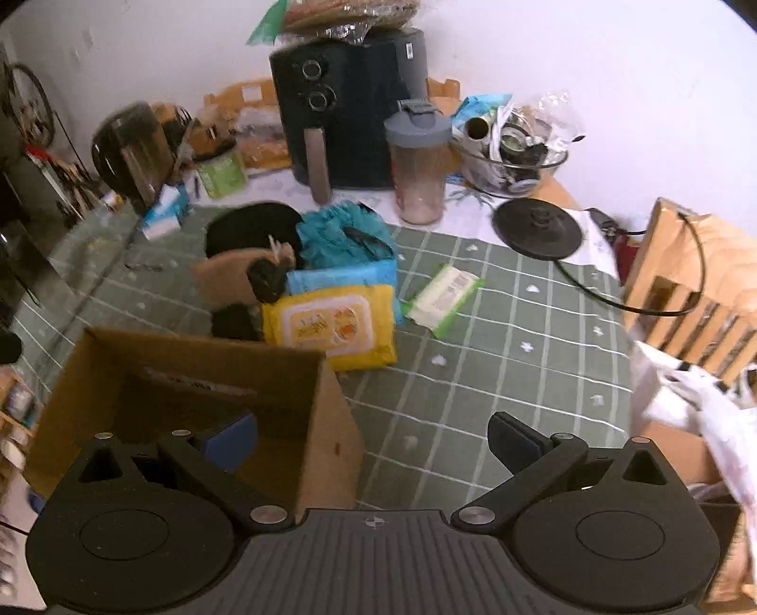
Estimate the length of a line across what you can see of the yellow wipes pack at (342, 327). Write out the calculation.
Real size: about 14.0 cm
Edges: (264, 334), (393, 324)
Size in pixels = sqrt((393 - 264)^2 + (334 - 324)^2) = 129 px
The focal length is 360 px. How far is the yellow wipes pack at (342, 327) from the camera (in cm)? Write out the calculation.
Depth = focal length * real size / size in pixels = 360 * 14.0 / 129 = 39.1 cm
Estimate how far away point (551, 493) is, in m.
0.068
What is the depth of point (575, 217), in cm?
49.4
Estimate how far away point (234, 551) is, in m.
0.047
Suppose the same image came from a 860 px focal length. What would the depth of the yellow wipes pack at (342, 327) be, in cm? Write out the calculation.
Depth = focal length * real size / size in pixels = 860 * 14.0 / 129 = 93.3 cm
